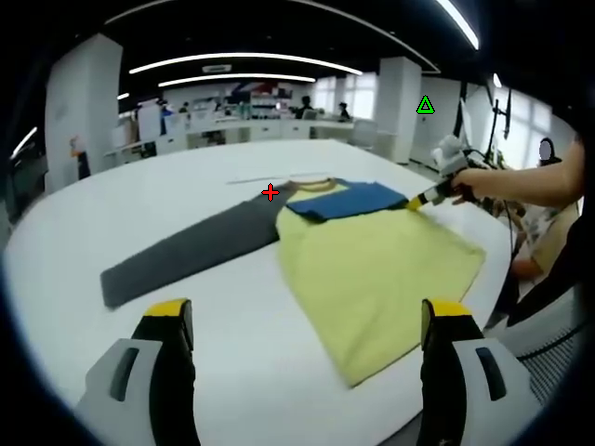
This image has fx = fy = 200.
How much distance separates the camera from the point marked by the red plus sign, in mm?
440
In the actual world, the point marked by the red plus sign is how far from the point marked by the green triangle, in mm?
5436
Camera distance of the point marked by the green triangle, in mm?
3781
